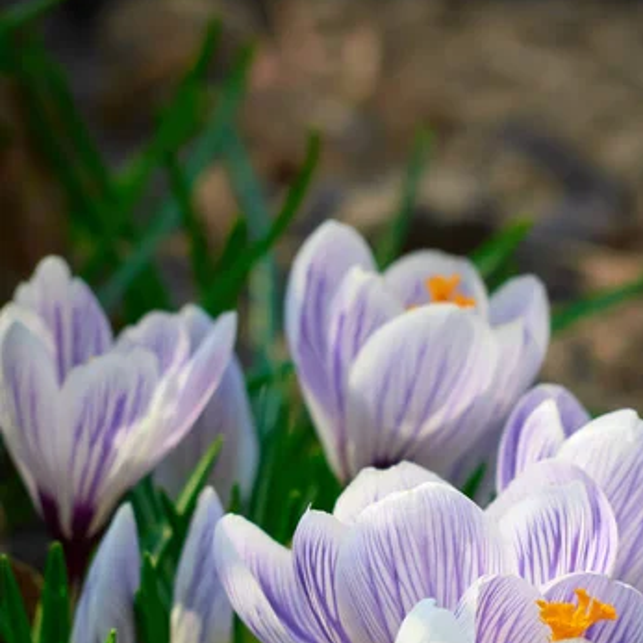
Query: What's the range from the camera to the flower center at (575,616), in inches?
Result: 16.2 inches
